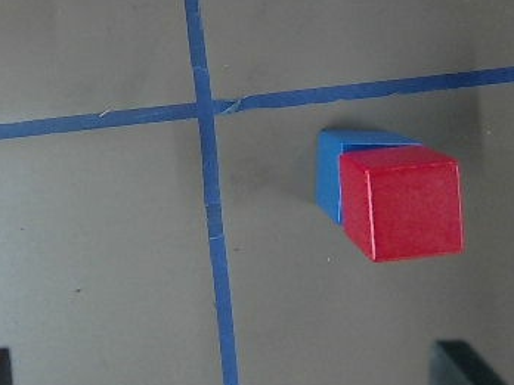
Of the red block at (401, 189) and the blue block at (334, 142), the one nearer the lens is the red block.
